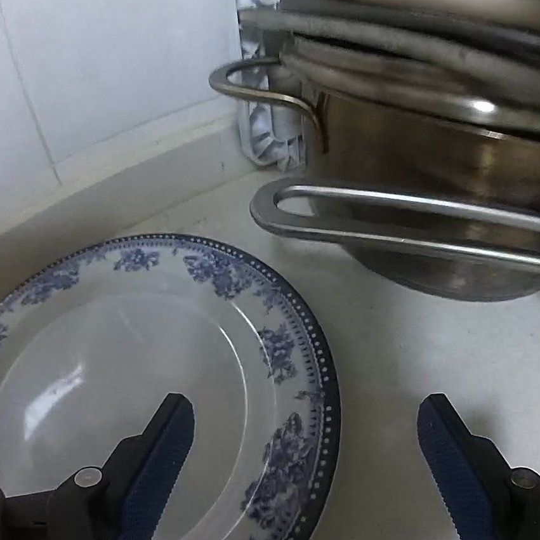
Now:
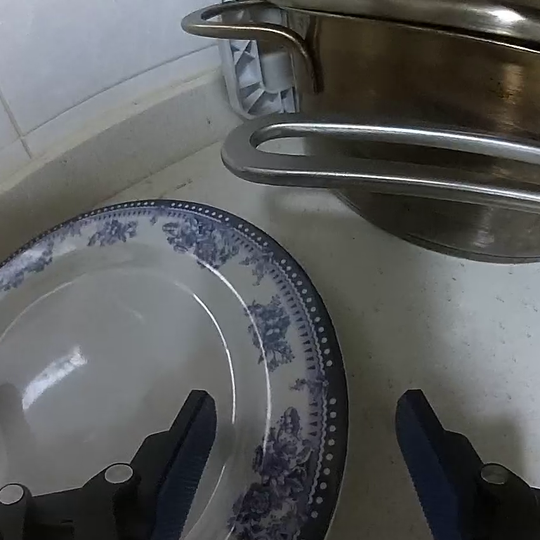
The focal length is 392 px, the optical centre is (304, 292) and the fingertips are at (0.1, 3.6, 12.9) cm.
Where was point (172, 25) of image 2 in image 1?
[196, 76]
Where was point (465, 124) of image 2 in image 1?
[447, 190]
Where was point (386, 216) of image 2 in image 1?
[376, 260]
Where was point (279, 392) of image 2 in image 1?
[284, 400]
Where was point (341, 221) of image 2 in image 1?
[337, 262]
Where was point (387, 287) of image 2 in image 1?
[373, 319]
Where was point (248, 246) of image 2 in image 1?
[259, 280]
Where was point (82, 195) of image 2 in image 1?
[106, 224]
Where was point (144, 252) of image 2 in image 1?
[166, 279]
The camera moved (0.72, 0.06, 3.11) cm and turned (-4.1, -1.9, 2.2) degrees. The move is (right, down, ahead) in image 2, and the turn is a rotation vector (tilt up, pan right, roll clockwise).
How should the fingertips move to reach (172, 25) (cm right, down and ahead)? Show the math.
Same point in image 1: (196, 76)
Lens distortion: too large to triangulate
Depth ≈ 18.2 cm
Right of the camera ≈ -7.8 cm
Down from the camera ≈ -15.7 cm
From the fingertips = (right, down, depth) − fingertips = (-7.8, -15.7, 18.2) − (0.1, 3.6, 12.9) = (-7.9, -19.3, 5.3) cm
Between the fingers? no
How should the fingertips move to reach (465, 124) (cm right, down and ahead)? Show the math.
Same point in image 1: (447, 190)
Lens distortion: too large to triangulate
Depth ≈ 11.0 cm
Right of the camera ≈ 5.2 cm
Down from the camera ≈ -5.4 cm
From the fingertips = (right, down, depth) − fingertips = (5.2, -5.4, 11.0) − (0.1, 3.6, 12.9) = (5.1, -9.0, -1.9) cm
Between the fingers? no
